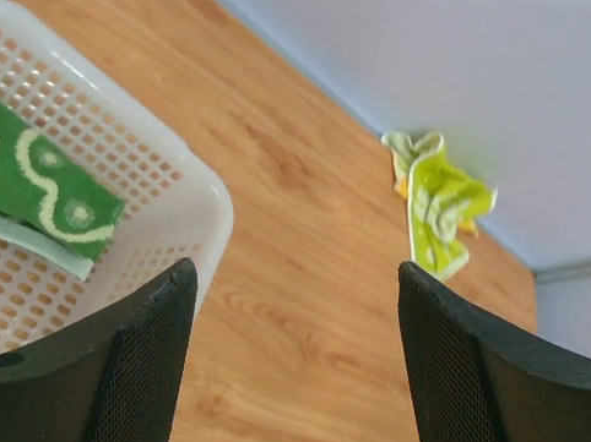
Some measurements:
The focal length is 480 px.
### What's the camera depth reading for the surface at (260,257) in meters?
Around 0.512 m

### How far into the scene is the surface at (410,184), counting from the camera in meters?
Around 0.733 m

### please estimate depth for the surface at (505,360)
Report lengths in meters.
Around 0.077 m

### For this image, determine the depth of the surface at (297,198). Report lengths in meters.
Around 0.575 m

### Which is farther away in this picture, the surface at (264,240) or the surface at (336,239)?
The surface at (336,239)

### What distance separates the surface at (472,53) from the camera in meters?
Around 0.587 m

